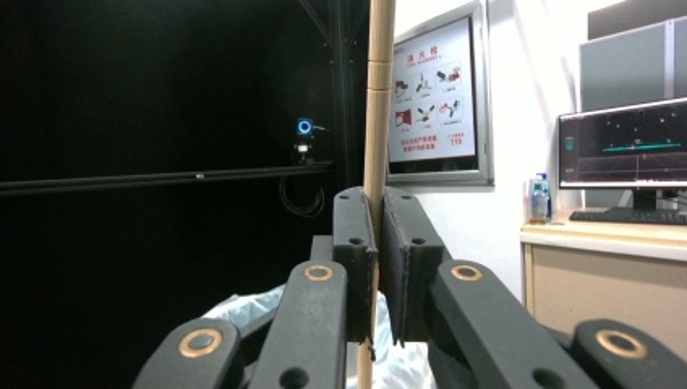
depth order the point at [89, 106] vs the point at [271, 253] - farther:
the point at [271, 253]
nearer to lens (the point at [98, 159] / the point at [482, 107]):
the point at [98, 159]
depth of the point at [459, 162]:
5.3ft
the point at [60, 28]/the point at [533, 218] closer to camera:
the point at [60, 28]
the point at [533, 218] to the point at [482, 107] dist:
1.7ft
